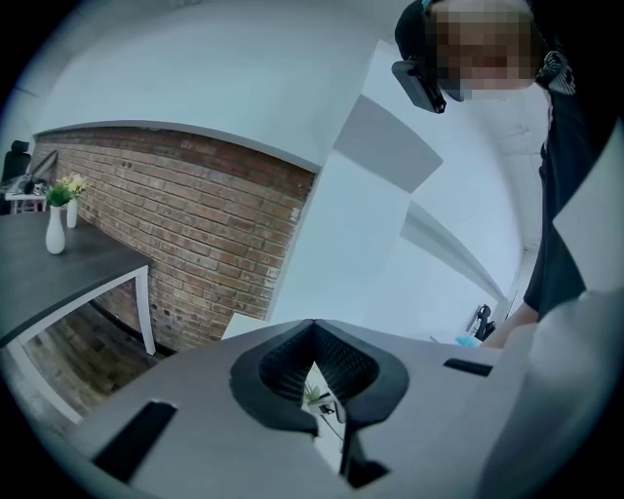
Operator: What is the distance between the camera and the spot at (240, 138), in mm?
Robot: 456 mm.
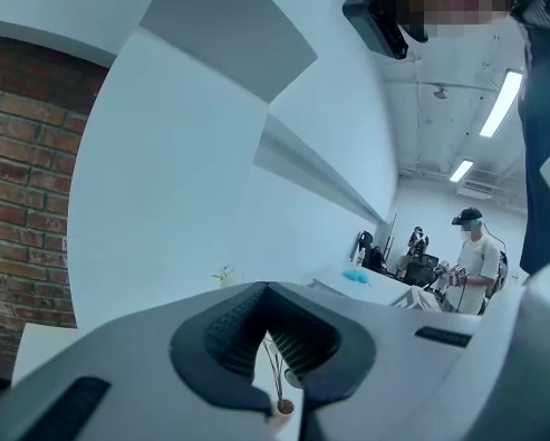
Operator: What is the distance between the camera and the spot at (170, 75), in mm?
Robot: 231 mm.
